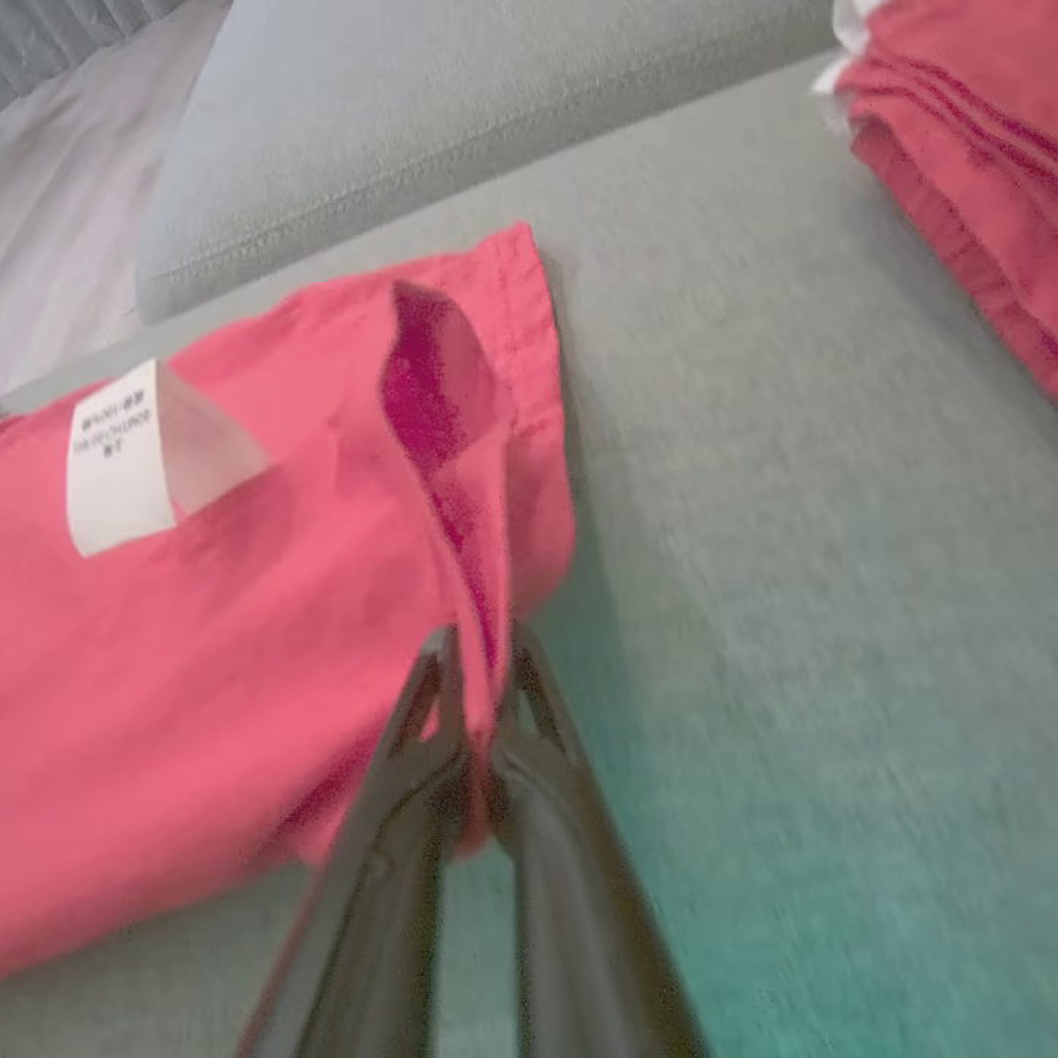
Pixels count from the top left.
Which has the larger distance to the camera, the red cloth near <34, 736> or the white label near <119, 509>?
the red cloth

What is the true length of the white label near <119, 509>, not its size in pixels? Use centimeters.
3.1 cm

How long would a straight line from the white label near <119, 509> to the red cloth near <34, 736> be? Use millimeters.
72 mm

